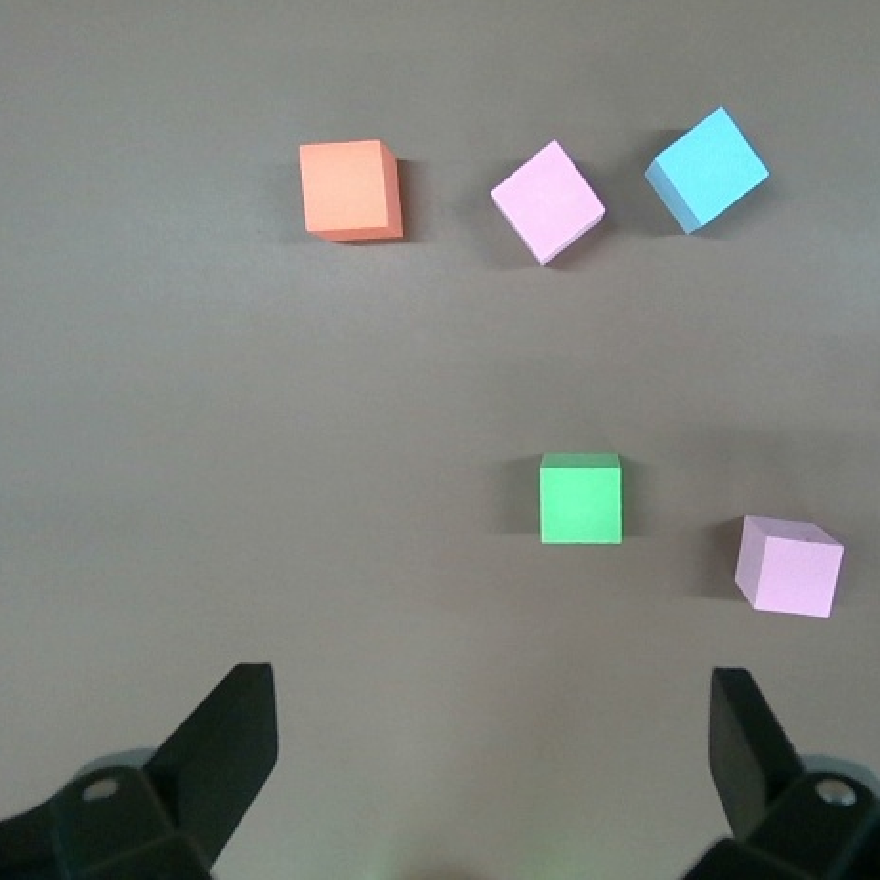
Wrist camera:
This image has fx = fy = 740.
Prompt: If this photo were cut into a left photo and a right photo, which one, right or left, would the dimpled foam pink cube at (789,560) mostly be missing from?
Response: Left.

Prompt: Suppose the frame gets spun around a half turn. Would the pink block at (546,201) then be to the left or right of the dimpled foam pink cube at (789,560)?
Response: Right.

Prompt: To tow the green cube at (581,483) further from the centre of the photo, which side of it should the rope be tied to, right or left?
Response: Right.

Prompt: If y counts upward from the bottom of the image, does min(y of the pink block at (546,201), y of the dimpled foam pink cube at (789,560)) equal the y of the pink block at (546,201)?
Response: No.

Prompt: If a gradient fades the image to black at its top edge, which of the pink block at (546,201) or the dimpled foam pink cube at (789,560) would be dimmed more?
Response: The pink block.

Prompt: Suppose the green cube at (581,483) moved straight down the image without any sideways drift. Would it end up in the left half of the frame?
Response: No.

